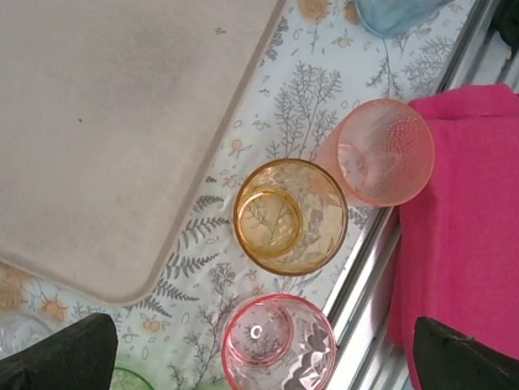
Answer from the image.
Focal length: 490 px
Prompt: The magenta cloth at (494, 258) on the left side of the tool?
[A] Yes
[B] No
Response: B

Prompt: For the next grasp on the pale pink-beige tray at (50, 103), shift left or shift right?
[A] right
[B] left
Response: B

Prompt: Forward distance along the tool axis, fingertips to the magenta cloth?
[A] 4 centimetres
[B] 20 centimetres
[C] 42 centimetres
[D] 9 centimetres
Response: B

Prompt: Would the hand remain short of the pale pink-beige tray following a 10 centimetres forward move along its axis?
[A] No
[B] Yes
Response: B

